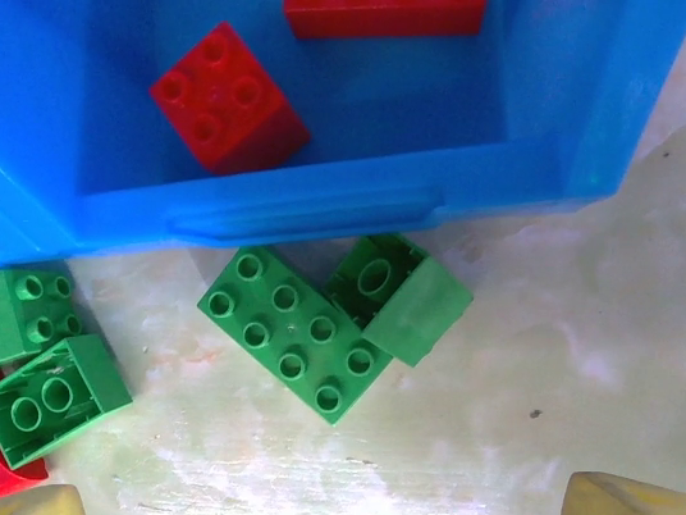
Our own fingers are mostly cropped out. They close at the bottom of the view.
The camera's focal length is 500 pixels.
What's the lateral misalignment of the small green brick seen at (72, 384) relative to the jaws?
(1) right by 9.1cm
(2) left by 9.1cm
-> (2) left by 9.1cm
What's the along-axis gap between the gripper tips and the small green brick seen at (72, 384)?
(1) 12.4cm
(2) 25.9cm
(3) 17.9cm
(4) 8.6cm
-> (4) 8.6cm
